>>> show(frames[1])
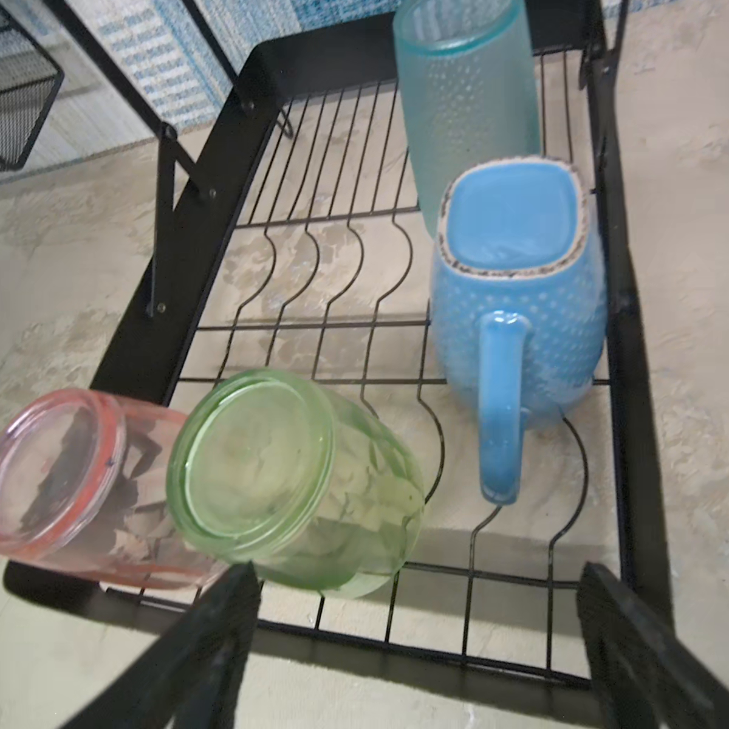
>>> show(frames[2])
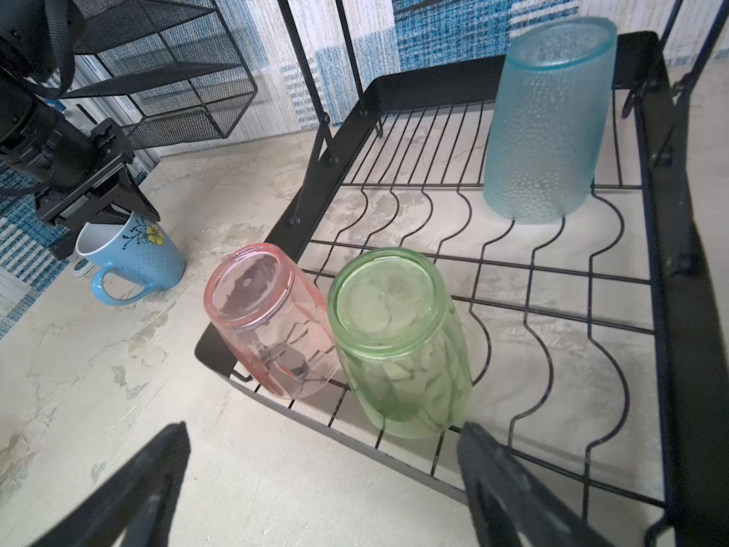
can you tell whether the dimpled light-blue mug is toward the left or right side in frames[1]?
Right
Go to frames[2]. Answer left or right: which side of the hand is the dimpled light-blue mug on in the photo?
Left
